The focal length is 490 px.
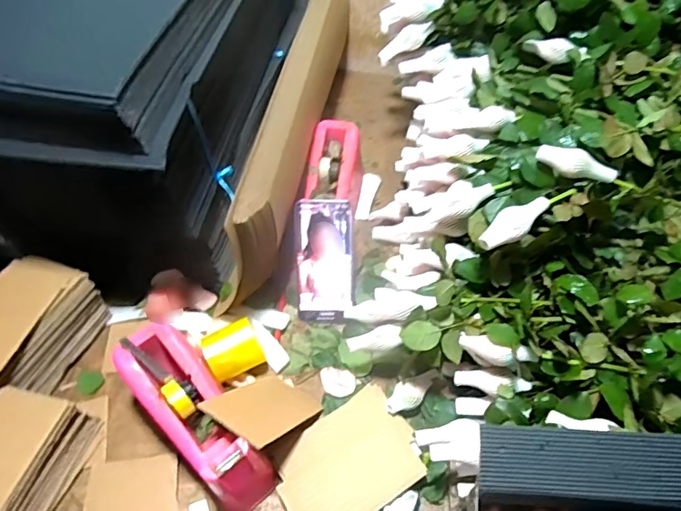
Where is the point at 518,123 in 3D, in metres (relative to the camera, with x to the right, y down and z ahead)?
(0.222, -0.164, 0.589)

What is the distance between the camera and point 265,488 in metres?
0.52

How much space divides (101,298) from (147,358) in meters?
0.15

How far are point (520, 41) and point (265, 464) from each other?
0.63 m

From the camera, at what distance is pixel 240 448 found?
0.47 m

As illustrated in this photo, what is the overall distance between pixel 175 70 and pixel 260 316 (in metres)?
0.31

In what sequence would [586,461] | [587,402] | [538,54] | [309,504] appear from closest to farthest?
[586,461]
[587,402]
[309,504]
[538,54]

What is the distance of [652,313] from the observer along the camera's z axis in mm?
504

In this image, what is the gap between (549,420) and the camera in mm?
451

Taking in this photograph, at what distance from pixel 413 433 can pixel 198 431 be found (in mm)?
234

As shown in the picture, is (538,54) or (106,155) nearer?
(106,155)

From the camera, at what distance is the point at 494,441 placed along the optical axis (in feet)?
1.21

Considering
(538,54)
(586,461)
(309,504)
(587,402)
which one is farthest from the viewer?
(538,54)

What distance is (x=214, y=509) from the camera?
52.9 cm

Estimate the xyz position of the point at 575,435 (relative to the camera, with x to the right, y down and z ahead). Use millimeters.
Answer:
(187, 143, 369)

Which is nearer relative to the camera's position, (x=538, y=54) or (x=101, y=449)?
(x=101, y=449)

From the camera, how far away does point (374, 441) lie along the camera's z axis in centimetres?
54.4

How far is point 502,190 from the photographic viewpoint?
560mm

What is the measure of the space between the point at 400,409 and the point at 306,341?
153 mm

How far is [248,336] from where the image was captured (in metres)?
0.60

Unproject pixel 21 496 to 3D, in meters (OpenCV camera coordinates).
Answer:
(-0.303, 0.232, 0.507)

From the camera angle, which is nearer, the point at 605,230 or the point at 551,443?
the point at 551,443

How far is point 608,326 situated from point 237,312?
453 millimetres
